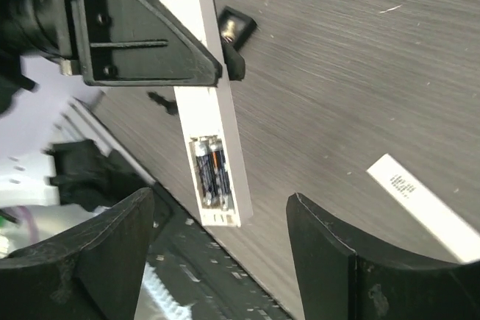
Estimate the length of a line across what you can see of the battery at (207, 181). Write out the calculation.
Actual size: about 4.1 cm
Edges: (202, 141), (211, 205)
Apparent size = sqrt((211 - 202)^2 + (205 - 141)^2) = 65 px
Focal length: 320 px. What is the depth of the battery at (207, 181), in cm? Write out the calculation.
Distance = focal length * actual size / apparent size = 320 * 4.1 / 65 = 20.2 cm
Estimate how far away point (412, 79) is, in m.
0.361
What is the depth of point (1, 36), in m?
0.241
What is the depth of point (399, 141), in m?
0.352
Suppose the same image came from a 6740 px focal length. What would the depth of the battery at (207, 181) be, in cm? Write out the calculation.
Distance = focal length * actual size / apparent size = 6740 * 4.1 / 65 = 425.1 cm
